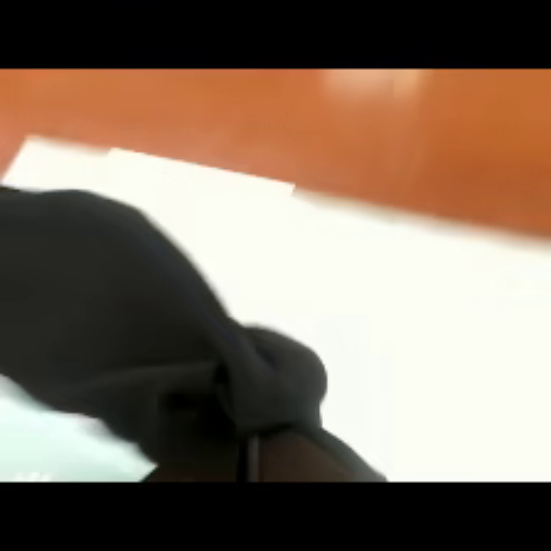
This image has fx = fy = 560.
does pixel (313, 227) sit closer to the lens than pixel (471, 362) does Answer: No
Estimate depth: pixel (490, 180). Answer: 670 mm
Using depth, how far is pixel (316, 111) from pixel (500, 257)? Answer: 282 mm
